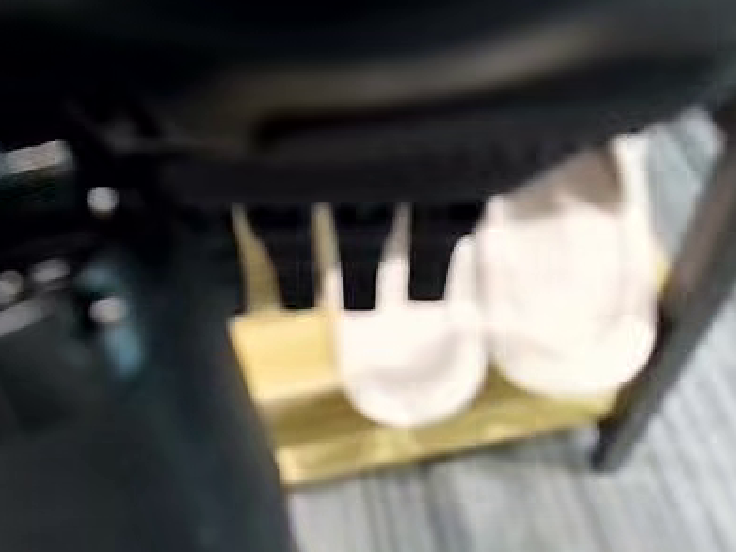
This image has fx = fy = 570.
**Question:** Estimate the camera's range to the spot at pixel [652, 453]. Give it in inches. Round it.
**Answer:** 21 inches.

**Question:** Estimate the camera's range to the spot at pixel [285, 547]. Give it in inches. Round it.
**Answer:** 3 inches.

**Question:** Estimate the camera's range to the spot at pixel [697, 283]. Give it in inches. Round it.
**Answer:** 12 inches.

